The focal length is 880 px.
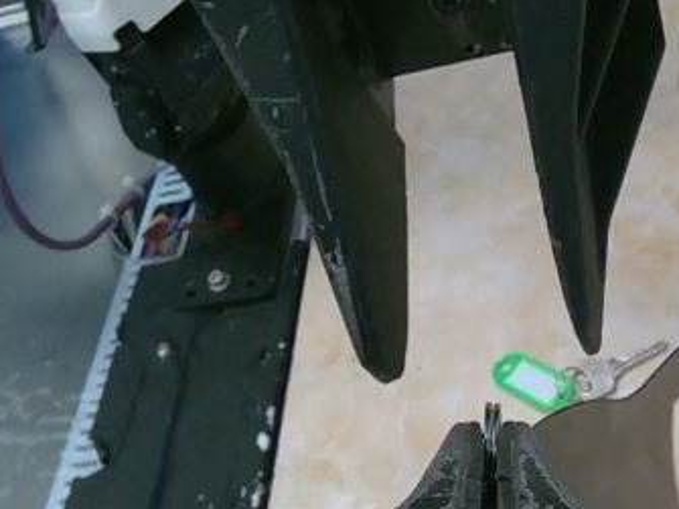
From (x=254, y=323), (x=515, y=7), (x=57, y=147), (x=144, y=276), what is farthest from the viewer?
(x=57, y=147)

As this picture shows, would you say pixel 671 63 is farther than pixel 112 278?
No

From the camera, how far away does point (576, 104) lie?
5.73 inches

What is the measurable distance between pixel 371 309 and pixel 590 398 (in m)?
0.293

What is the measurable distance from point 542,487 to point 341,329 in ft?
1.366

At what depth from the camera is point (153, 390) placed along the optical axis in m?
0.537

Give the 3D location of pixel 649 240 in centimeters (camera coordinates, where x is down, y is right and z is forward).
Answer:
(-0.9, 17.3, 47.4)

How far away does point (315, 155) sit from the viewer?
0.162 metres

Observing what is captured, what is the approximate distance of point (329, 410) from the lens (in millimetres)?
486

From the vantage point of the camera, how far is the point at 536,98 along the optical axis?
0.474 feet

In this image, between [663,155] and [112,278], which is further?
[112,278]

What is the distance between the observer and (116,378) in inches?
21.88

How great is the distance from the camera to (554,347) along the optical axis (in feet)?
1.488

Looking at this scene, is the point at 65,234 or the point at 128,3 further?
the point at 65,234

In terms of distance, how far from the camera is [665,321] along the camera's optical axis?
1.428 ft

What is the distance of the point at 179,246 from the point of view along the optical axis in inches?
24.24

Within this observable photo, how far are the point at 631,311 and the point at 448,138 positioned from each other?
19.8 cm

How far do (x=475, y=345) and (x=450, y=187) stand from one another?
5.02 inches

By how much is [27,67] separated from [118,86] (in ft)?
1.249

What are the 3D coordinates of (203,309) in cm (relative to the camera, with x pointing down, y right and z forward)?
(3.5, -8.1, 56.7)

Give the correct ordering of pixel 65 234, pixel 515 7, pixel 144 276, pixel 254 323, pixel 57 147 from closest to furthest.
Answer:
pixel 515 7, pixel 254 323, pixel 144 276, pixel 65 234, pixel 57 147

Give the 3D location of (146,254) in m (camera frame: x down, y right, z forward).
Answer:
(0.001, -0.124, 0.624)

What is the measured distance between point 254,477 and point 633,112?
1.142ft
